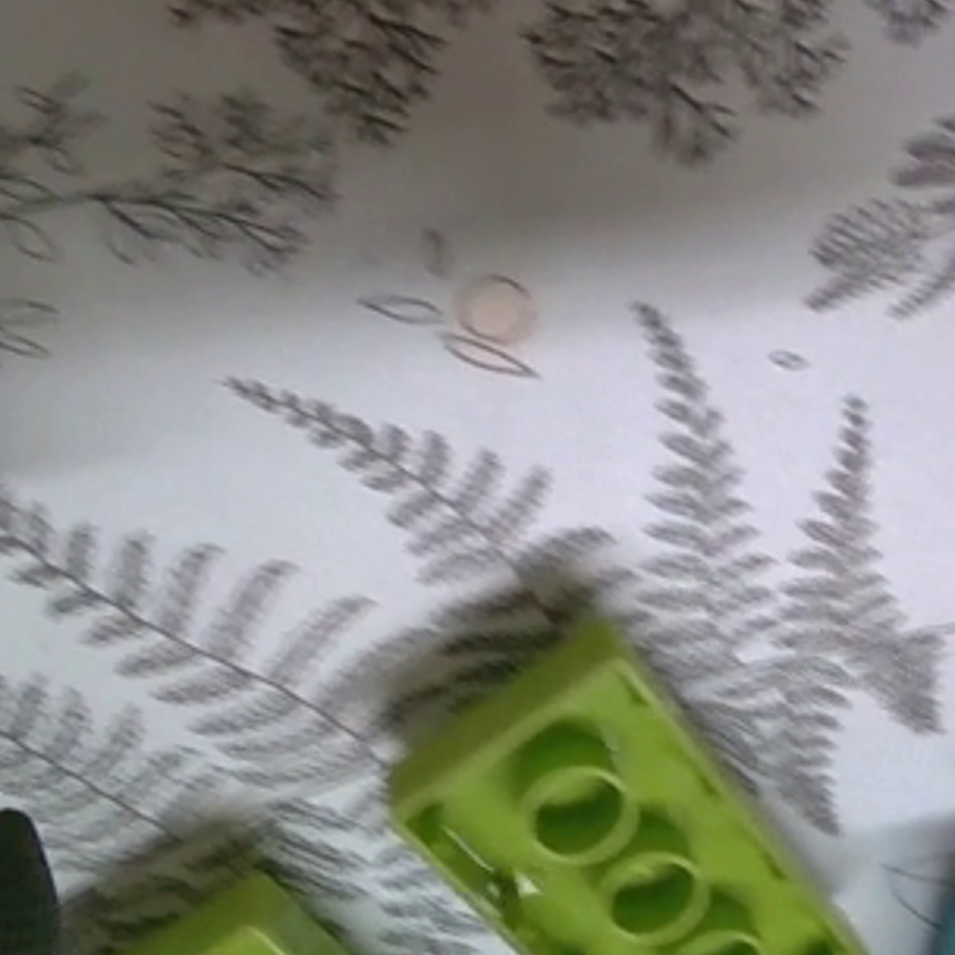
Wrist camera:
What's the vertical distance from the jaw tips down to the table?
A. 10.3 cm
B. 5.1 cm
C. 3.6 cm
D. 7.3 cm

B

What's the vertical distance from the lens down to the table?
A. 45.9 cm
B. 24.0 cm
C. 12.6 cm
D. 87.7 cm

C

